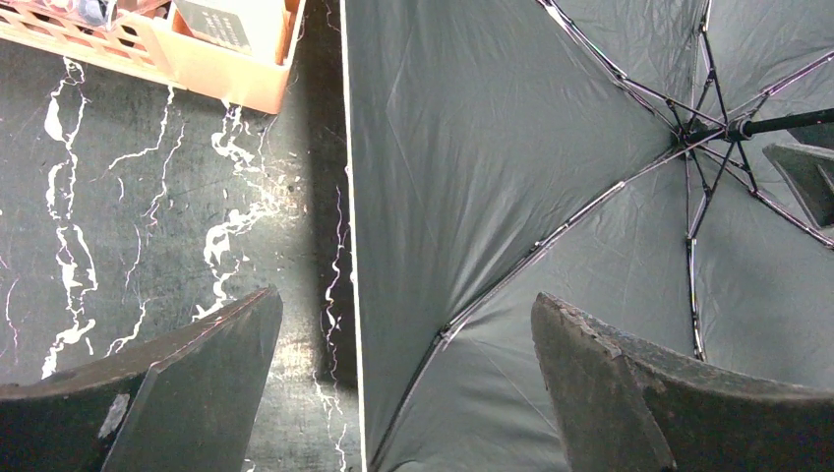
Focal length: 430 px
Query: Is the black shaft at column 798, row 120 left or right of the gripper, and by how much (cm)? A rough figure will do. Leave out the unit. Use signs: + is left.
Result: -34
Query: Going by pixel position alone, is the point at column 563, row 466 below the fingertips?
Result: yes
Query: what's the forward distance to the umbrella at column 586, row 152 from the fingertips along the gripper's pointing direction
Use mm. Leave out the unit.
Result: 250
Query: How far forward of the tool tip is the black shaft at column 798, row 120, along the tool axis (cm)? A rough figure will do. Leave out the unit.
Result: 24
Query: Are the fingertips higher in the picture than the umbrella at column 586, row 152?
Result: no
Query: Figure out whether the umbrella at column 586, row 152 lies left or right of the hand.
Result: right
